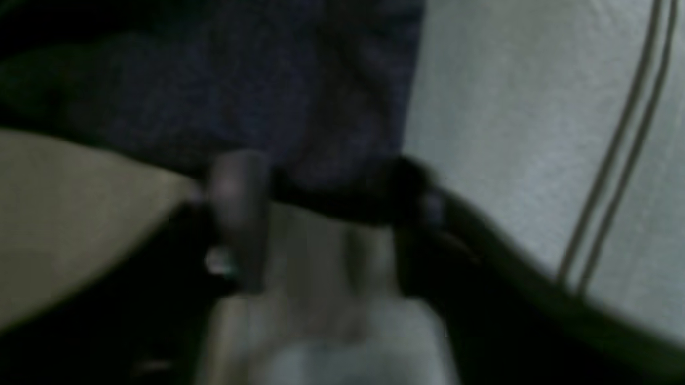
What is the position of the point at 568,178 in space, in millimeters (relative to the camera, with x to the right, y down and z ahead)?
(76, -5, 118)

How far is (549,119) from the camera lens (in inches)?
4.59

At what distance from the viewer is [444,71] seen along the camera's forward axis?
0.117m

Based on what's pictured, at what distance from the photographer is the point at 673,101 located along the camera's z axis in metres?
0.114

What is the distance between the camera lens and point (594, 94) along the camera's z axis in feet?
0.378

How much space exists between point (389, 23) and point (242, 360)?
12.3 centimetres

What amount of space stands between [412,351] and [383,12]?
11.9 cm

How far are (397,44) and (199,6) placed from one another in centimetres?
6.3

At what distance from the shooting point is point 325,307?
0.112m

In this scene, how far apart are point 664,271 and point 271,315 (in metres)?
0.136

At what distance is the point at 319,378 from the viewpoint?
0.127 meters

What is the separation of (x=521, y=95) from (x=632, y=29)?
39mm

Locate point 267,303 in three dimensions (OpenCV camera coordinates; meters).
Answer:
(-0.025, 0.038, 0.112)

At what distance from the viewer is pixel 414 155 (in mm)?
114

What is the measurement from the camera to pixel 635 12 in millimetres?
113

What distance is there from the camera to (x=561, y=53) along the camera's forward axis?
114 mm

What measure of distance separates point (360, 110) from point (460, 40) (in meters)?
0.042

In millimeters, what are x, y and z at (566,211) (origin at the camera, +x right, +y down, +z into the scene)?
(77, 7, 119)
